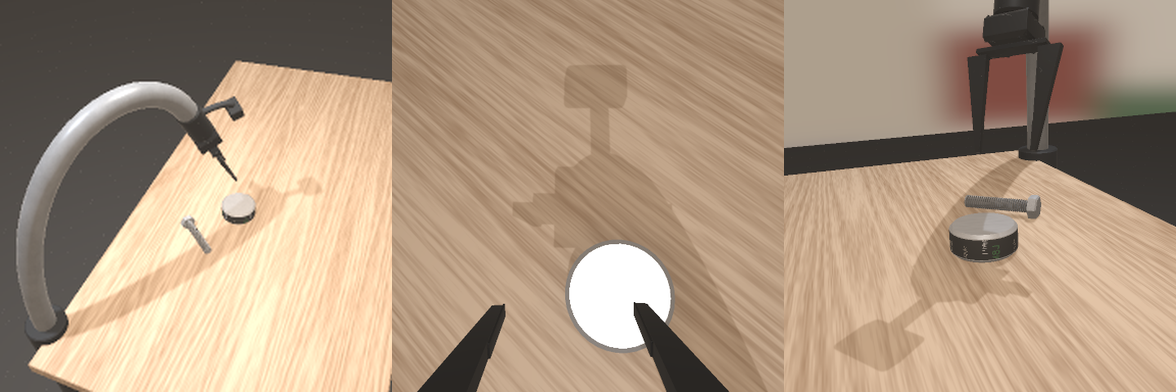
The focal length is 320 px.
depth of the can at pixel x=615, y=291 Estimated at 25.2 centimetres.
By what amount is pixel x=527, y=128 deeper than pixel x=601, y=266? Looks like 7.5 centimetres.
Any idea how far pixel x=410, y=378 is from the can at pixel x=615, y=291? They're about 19.7 centimetres apart.
